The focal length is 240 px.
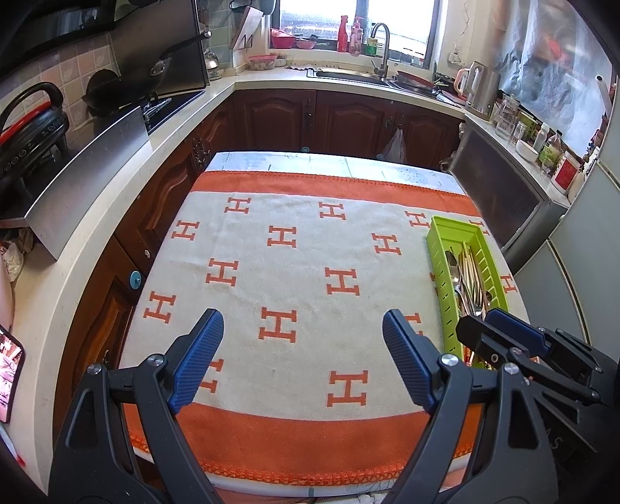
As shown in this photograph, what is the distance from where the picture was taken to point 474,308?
288mm

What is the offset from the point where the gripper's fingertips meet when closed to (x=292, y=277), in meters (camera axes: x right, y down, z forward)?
(-0.016, 0.014, 0.209)

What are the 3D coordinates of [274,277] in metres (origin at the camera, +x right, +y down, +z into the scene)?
(-0.042, 0.049, 0.337)

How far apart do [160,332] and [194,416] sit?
124 millimetres

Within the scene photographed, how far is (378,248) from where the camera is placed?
0.384 m

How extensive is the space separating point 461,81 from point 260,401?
5.254 feet

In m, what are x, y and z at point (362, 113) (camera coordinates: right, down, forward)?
(0.259, -0.573, 0.918)

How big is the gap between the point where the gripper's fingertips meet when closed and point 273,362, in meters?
0.171

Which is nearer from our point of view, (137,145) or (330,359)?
(330,359)

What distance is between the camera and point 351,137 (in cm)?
100.9

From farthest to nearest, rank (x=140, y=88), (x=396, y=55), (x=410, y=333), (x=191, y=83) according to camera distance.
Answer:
(x=396, y=55)
(x=191, y=83)
(x=140, y=88)
(x=410, y=333)

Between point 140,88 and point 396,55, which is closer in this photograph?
point 140,88

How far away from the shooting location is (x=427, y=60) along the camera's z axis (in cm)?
110.1

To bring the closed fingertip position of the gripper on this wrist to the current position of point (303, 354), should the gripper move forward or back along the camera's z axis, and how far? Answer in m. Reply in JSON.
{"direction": "forward", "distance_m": 0.137}

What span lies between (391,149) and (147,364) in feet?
3.802

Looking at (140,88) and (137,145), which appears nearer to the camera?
(137,145)

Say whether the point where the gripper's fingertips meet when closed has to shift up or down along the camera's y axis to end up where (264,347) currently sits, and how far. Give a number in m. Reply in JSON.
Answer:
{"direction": "down", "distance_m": 0.093}

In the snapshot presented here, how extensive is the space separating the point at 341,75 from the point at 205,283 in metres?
1.209

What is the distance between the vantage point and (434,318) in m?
0.301

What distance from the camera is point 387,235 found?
0.402 meters

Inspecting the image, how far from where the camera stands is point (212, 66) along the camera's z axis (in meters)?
0.817

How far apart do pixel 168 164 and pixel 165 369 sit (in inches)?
21.30

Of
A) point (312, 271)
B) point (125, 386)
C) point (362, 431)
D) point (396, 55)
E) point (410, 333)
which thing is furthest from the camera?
point (396, 55)

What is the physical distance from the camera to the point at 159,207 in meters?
0.473

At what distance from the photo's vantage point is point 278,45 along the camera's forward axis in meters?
1.074

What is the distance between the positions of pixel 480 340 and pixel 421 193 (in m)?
0.461

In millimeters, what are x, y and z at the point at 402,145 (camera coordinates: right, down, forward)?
(462, -459, 989)
